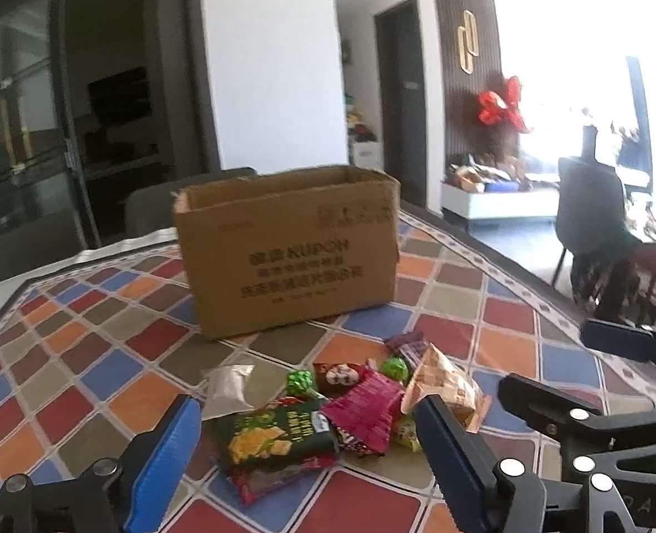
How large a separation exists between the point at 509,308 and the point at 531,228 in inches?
113.40

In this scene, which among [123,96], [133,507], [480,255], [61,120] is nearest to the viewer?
[133,507]

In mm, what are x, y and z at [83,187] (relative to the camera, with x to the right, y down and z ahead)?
(-1192, -432, 1359)

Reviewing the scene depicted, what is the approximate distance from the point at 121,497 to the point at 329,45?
1721 mm

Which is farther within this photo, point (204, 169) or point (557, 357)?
point (204, 169)

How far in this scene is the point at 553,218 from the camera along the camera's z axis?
270.1 centimetres

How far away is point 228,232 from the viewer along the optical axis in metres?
0.316

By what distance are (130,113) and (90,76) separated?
2.155ft

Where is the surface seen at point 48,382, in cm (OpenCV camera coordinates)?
(-34.0, 13.0, 29.6)

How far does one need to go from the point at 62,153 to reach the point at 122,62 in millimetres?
2099

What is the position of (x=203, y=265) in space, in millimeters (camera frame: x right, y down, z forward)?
(-121, -3, 321)

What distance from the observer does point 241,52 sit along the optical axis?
4.187ft

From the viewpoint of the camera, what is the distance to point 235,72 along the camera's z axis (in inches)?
51.45

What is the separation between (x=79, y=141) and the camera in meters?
2.732

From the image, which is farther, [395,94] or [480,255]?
[395,94]

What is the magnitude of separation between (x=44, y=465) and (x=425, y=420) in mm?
333

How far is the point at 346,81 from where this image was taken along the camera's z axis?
13.256ft

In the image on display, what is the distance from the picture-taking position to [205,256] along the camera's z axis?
318 mm

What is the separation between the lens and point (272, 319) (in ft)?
1.213

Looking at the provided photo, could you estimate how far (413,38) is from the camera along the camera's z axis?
260.9 centimetres

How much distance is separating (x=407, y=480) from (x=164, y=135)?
1.811 meters

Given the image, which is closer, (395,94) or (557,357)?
(557,357)

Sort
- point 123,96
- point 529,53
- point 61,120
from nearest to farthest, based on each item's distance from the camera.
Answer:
1. point 61,120
2. point 529,53
3. point 123,96
